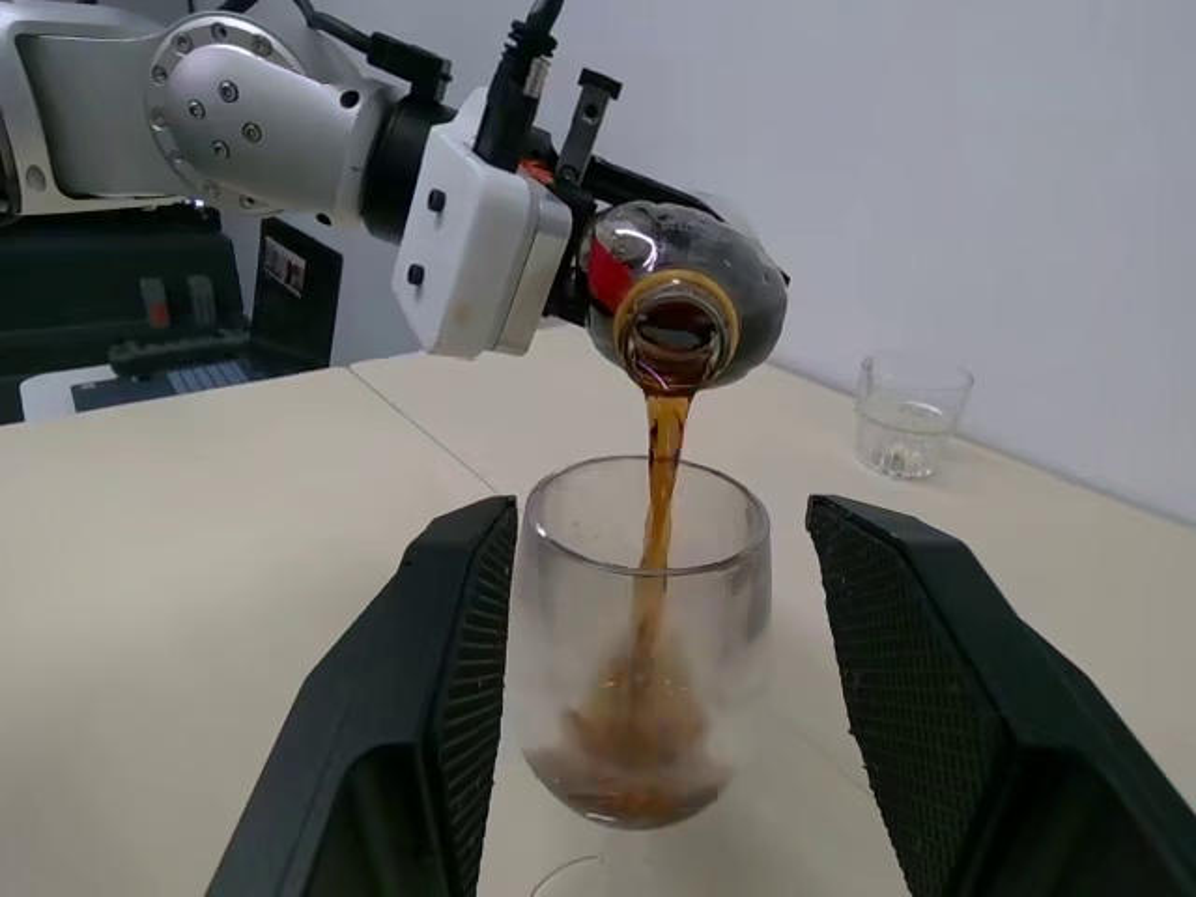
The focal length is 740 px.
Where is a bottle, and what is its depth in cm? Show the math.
Location: (686, 294)
Endpoints: (591, 298), (785, 298)
Apparent span = 785 - 591 = 194 px
Real span ≈ 4.9 cm
Distance from the camera = focal length × real span / apparent span = 740 × 4.9 / 194 = 18.7 cm
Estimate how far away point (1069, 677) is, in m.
0.063
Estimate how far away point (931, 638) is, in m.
0.068
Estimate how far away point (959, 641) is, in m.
0.065
